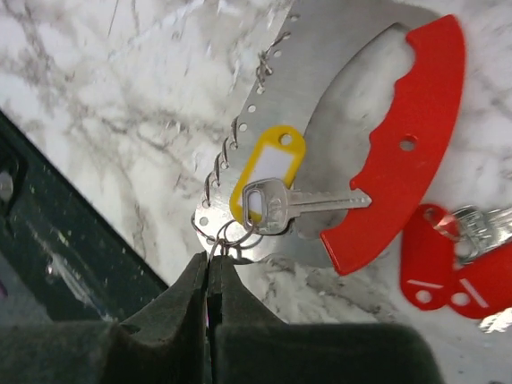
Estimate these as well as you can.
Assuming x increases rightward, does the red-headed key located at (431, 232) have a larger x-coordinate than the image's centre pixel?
yes
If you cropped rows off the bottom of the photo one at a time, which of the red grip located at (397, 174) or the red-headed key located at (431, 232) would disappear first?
the red-headed key
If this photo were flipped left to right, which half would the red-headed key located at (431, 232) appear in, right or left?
left
